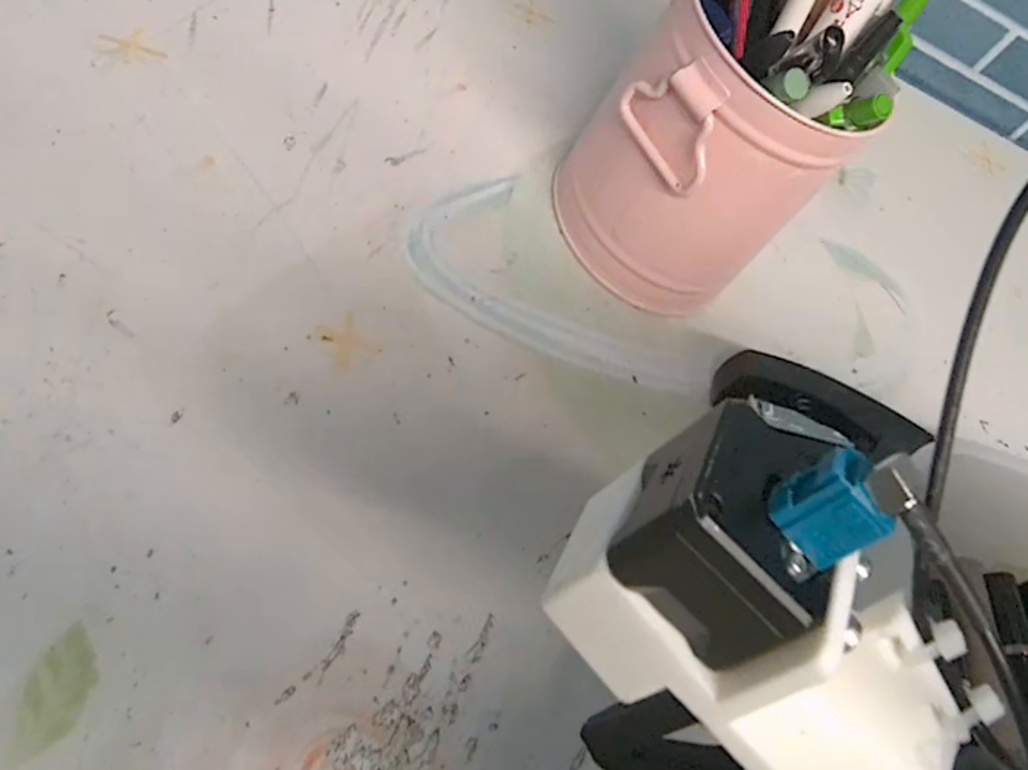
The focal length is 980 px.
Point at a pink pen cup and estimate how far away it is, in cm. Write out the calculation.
Position in the image: (699, 164)
Edges: (607, 95), (773, 236)
Size in the image = sqrt((773 - 607)^2 + (236 - 95)^2) = 218 px
Real size: about 8.3 cm
Distance from the camera = focal length * real size / size in the image = 980 * 8.3 / 218 = 37.3 cm
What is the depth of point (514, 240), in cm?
40.5
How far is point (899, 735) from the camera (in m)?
0.169
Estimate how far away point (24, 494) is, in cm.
27.2
